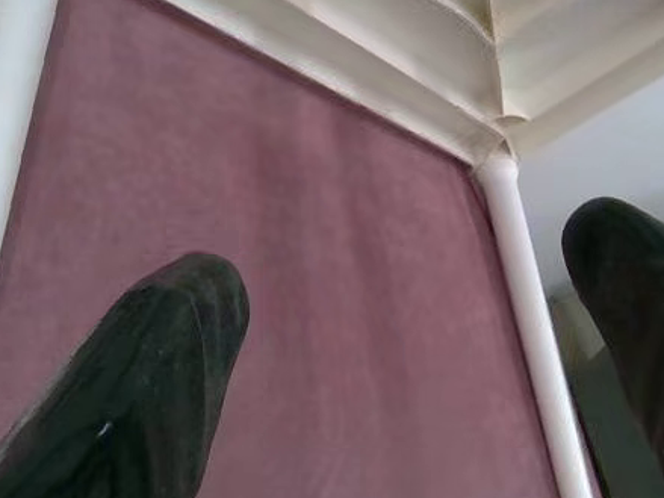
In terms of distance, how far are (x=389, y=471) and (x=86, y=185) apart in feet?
0.904

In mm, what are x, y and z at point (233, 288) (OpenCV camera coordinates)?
(-16, 6, 100)

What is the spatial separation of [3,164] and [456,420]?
40.5cm

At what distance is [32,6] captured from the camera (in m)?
0.326

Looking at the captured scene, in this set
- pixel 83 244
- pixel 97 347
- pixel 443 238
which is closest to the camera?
pixel 97 347

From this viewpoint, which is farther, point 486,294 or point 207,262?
point 486,294

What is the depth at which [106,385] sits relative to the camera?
0.066m

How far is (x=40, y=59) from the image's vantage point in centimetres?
32.4

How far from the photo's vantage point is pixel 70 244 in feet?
1.055

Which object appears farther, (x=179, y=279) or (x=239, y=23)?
(x=239, y=23)

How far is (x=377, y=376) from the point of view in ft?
1.550

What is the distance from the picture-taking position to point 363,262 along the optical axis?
0.528 m

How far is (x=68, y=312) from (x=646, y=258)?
0.283 metres

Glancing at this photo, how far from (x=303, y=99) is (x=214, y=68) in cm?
10.9

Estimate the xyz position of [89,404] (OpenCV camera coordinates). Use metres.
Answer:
(-0.025, 0.016, 0.064)

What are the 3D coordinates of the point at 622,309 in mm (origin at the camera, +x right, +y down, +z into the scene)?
(40, 8, 83)

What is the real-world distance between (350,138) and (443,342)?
21.7cm

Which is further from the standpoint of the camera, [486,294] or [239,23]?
[486,294]

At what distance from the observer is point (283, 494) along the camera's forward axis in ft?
1.182

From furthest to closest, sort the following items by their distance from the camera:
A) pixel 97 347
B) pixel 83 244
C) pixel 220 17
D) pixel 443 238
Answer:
pixel 443 238 → pixel 220 17 → pixel 83 244 → pixel 97 347

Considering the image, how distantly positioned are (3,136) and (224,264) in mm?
239

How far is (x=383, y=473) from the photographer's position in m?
0.430

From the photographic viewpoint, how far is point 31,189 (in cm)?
31.7
